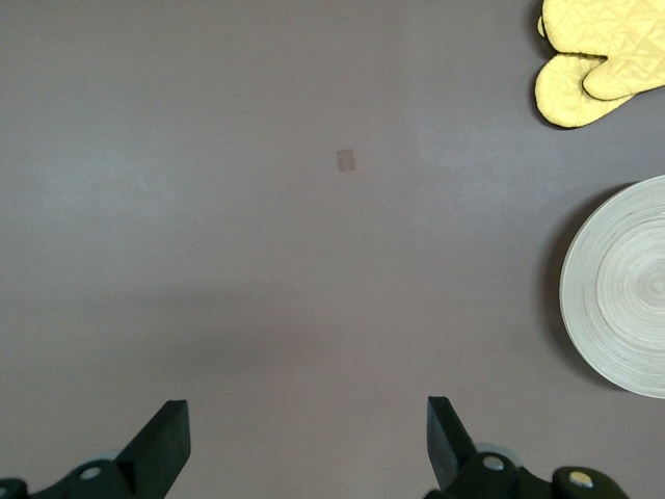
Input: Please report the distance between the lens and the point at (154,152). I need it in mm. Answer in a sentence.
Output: Measured from the camera, the point at (154,152) is 573 mm away.
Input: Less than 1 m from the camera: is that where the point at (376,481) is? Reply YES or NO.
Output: YES.
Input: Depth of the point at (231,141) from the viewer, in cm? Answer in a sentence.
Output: From where the picture was taken, the point at (231,141) is about 56.8 cm away.
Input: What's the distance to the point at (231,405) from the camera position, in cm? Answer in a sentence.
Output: The depth of the point at (231,405) is 59.8 cm.
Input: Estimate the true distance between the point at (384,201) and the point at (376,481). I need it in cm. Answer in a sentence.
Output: The point at (384,201) and the point at (376,481) are 41.7 cm apart.
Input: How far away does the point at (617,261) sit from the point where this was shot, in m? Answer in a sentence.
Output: The distance between the lens and the point at (617,261) is 0.544 m.
